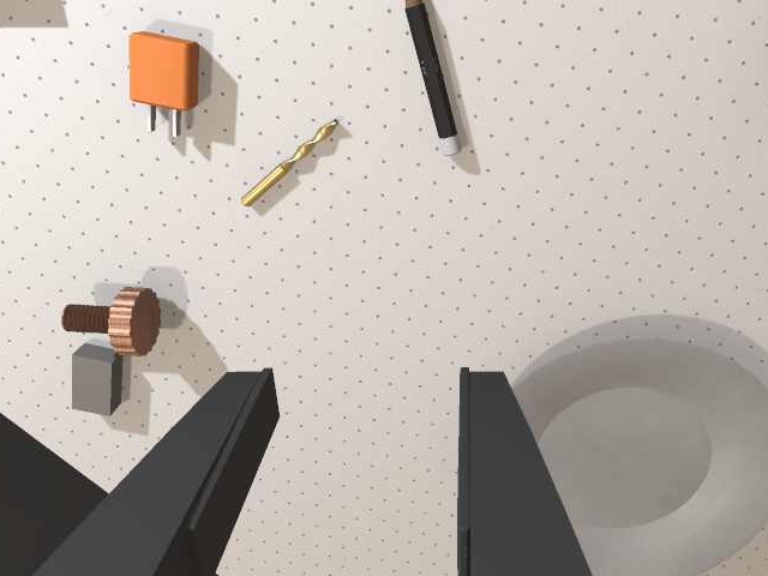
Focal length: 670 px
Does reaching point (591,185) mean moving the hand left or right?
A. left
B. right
B.

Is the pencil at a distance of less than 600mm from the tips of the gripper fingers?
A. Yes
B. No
A.

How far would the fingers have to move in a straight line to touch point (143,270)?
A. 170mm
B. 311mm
B.

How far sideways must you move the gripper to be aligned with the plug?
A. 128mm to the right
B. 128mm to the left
B.

